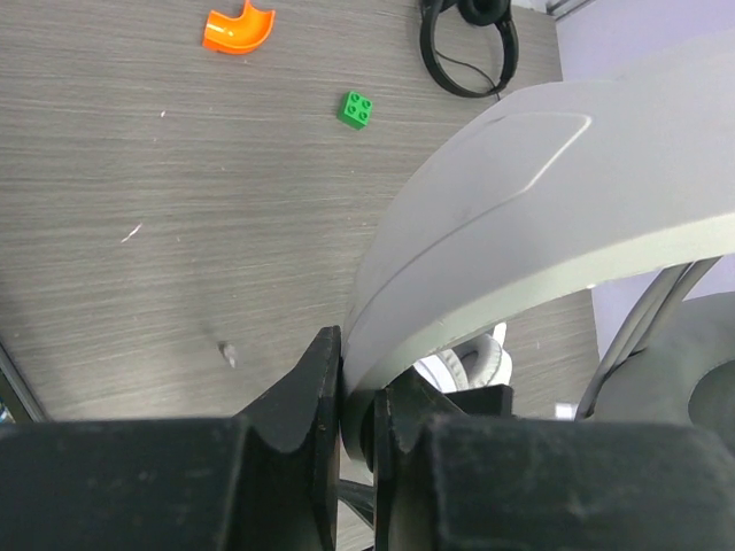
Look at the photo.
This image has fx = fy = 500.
- distance from the surface at (339, 45) to the surface at (370, 142): 12.2 cm.
- the surface at (124, 513) or the surface at (302, 246) farther away: The surface at (302, 246).
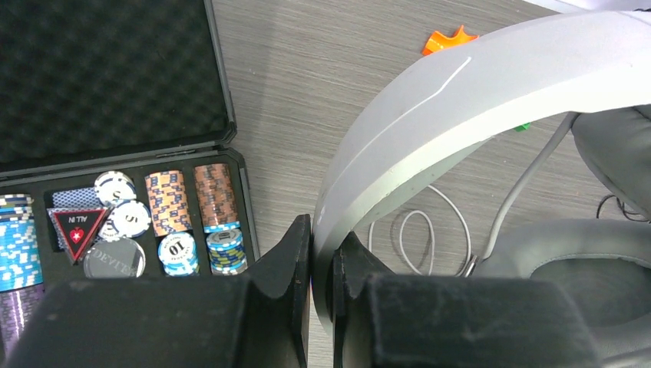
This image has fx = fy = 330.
- distance from the surface at (258, 140) to the surface at (312, 118): 8.0 cm.
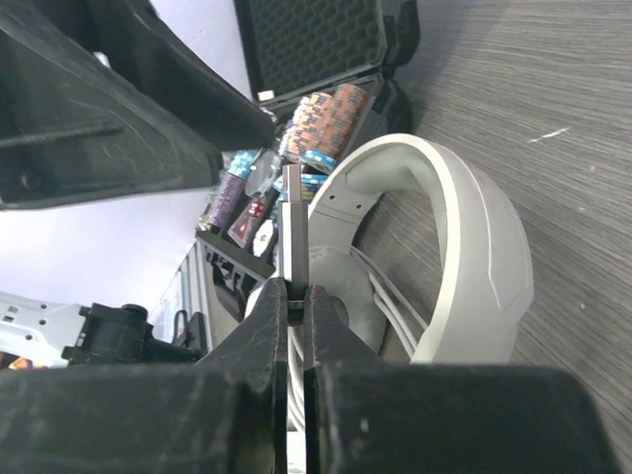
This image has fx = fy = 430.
- distance from the surface at (361, 46) to the surface at (215, 327): 37.7 cm.
